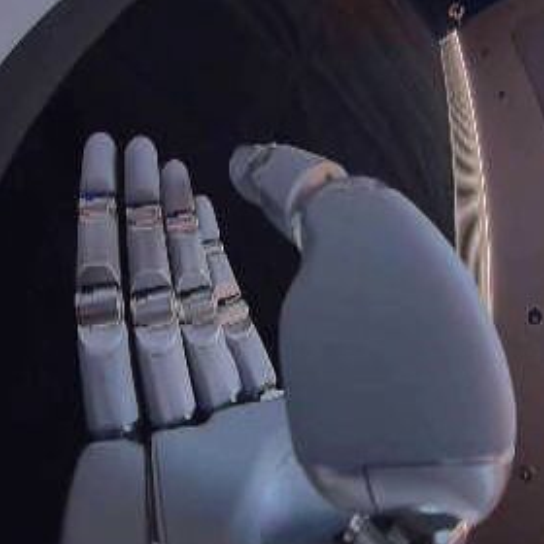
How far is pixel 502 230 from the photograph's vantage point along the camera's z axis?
1.356 metres

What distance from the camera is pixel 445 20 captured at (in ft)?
5.806

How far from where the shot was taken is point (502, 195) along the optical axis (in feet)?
4.518

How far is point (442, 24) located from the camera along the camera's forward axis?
5.950ft

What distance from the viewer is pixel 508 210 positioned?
1.332m

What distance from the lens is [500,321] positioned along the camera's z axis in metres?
1.276

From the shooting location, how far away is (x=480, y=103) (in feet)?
5.165
